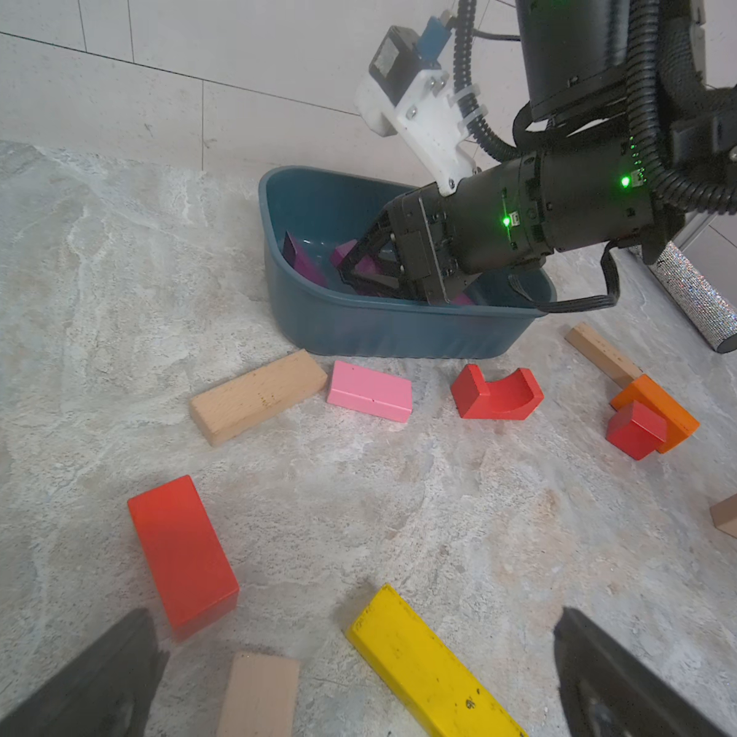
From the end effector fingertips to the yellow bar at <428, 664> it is 13 cm.
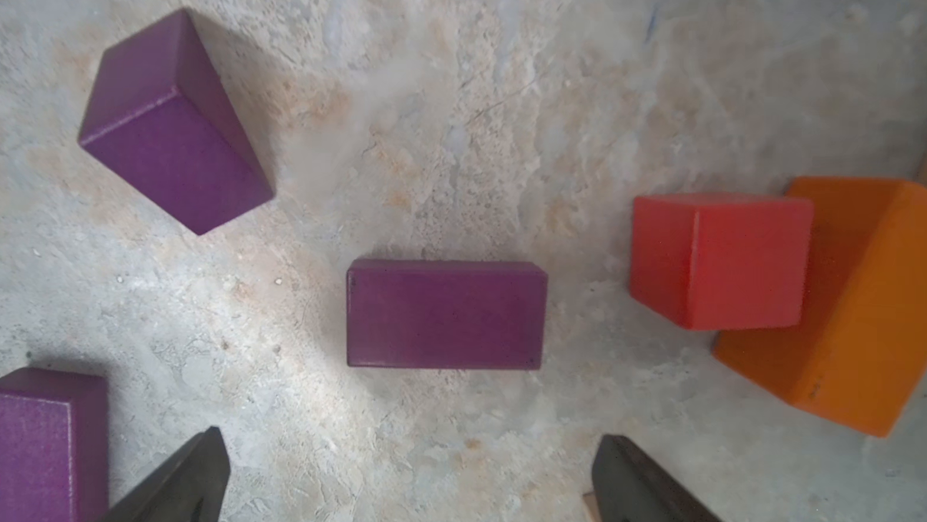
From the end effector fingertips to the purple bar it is 12 cm.
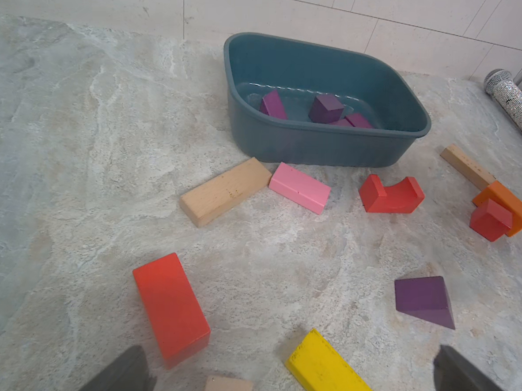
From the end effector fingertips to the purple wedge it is 21 cm.
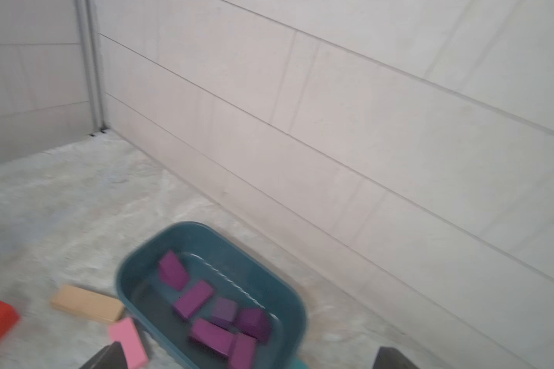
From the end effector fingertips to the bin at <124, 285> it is 33 cm.
